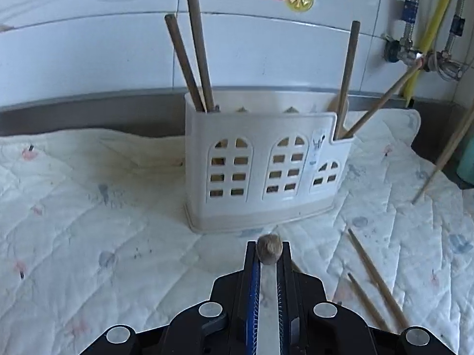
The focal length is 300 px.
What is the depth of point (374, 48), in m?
0.487
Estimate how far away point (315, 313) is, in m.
0.073
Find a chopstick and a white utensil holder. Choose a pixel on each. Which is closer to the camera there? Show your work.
Chopstick: at (171, 20), depth ≈ 18.3 cm
White utensil holder: at (260, 166), depth ≈ 30.6 cm
Comparison: 18.3 < 30.6
Closer to the camera: chopstick
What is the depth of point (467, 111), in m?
0.609
